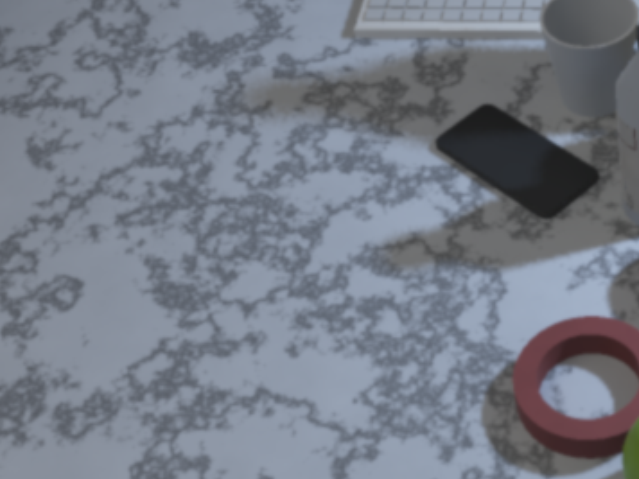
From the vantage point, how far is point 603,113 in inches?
48.24

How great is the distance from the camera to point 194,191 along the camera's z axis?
126.1cm

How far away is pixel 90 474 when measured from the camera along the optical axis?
1.076 meters

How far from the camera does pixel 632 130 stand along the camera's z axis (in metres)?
1.058

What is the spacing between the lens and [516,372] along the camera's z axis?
1030 millimetres

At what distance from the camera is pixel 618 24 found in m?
1.217

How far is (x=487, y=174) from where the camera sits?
1194 millimetres
